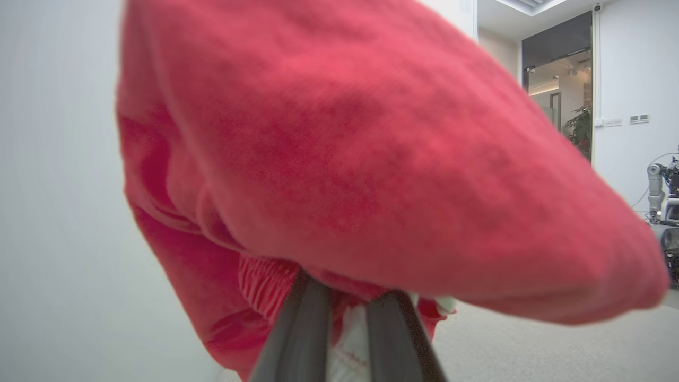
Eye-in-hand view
### I want to know how far the point at column 71, row 363 is from the camera.
63.8 cm

### When you look at this photo, can you tell me which of the two, the point at column 196, row 369 or the point at column 80, row 47, is positioned farther away from the camera that took it?
The point at column 196, row 369

### If I'm looking through this camera, how far away is the point at column 527, row 336?
51.4 cm

